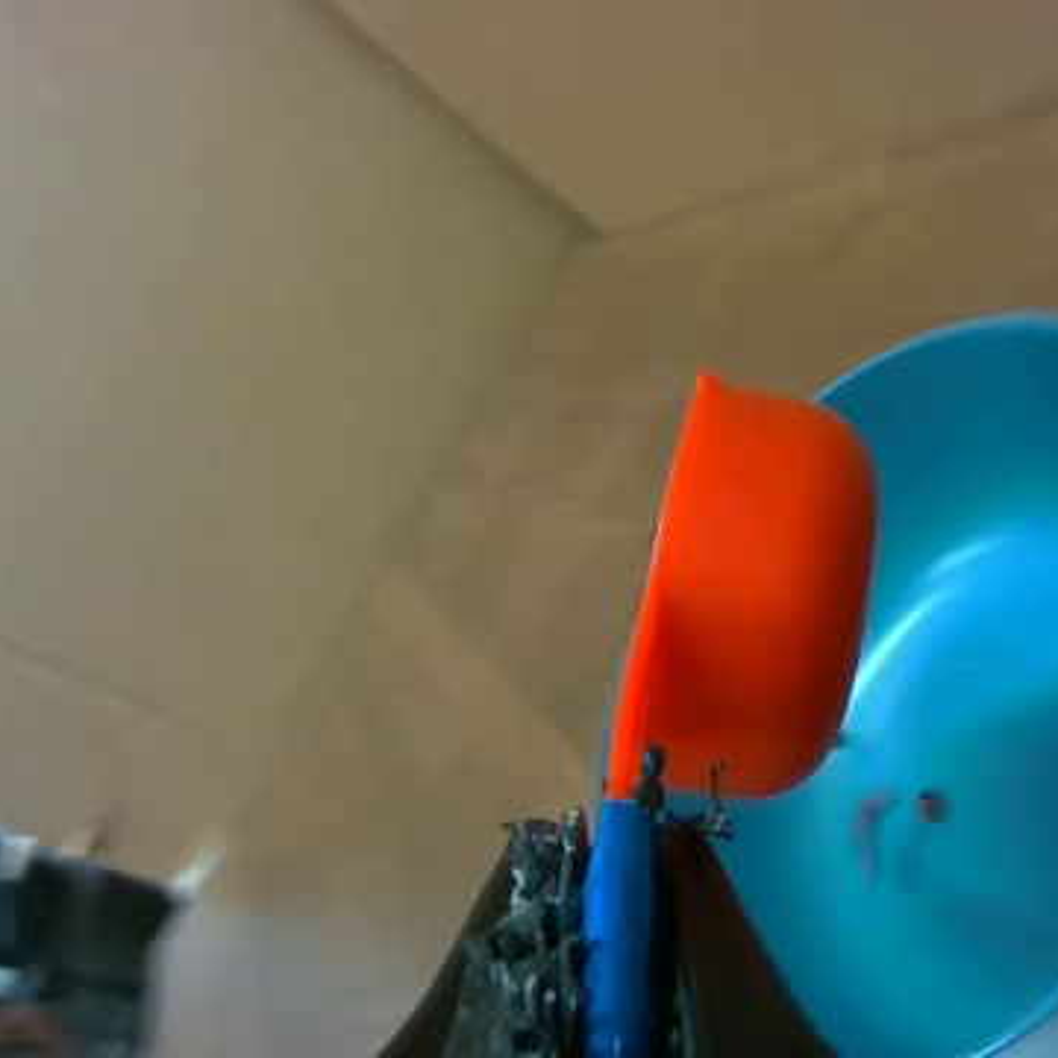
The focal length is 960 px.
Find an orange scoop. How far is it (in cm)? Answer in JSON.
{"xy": [750, 618], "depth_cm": 12.3}
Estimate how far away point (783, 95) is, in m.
0.549
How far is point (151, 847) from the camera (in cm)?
90.3
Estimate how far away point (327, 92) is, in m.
0.824
